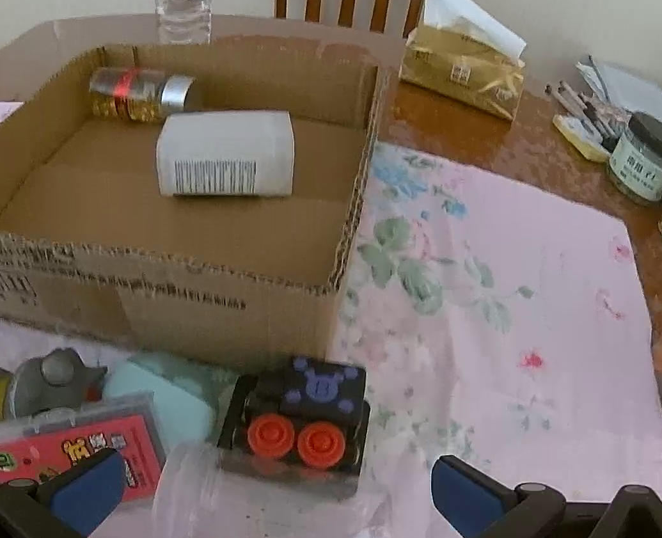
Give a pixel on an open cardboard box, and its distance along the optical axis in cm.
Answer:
(143, 297), 20.1 cm

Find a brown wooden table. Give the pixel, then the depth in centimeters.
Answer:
(457, 118), 46.6 centimeters

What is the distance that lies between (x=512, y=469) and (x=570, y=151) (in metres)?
0.380

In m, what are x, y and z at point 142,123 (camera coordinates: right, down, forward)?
(-0.155, -0.129, 0.372)

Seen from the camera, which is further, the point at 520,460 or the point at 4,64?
the point at 4,64

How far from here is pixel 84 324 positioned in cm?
22.9

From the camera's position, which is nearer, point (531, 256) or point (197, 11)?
point (531, 256)

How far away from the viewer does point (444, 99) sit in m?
0.492

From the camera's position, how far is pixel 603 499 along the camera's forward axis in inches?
8.54

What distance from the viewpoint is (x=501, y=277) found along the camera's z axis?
317 mm

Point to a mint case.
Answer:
(162, 400)

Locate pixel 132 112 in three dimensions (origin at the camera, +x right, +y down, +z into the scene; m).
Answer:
(-0.157, -0.133, 0.353)

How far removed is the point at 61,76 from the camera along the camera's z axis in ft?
1.049

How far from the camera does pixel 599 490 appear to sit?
0.723ft

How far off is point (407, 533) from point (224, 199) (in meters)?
0.225

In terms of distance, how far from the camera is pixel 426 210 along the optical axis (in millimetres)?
353

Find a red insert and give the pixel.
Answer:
[73,451]

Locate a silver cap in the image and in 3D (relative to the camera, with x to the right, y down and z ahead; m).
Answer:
[176,93], at (-0.116, -0.141, 0.342)

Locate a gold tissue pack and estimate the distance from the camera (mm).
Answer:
(463, 73), 465 mm

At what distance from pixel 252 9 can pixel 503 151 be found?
3.383 feet

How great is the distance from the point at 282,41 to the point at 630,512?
0.594m

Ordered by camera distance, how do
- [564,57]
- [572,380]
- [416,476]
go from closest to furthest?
1. [416,476]
2. [572,380]
3. [564,57]

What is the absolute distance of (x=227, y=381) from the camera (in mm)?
232
